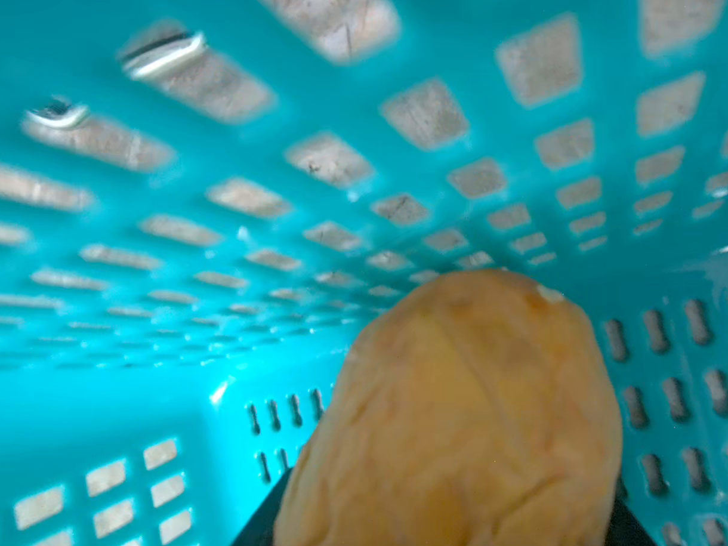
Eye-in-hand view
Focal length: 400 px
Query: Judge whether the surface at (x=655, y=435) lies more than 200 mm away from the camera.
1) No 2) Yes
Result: 1) No
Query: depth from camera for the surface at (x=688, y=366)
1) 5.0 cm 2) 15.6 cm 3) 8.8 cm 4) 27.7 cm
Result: 3) 8.8 cm
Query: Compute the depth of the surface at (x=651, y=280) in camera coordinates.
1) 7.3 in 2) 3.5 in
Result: 2) 3.5 in
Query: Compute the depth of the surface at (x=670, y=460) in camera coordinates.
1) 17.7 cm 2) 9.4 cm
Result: 2) 9.4 cm
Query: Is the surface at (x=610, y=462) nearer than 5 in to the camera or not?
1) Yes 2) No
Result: 1) Yes
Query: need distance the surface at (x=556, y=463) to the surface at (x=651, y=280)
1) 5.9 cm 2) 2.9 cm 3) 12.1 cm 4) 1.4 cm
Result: 1) 5.9 cm
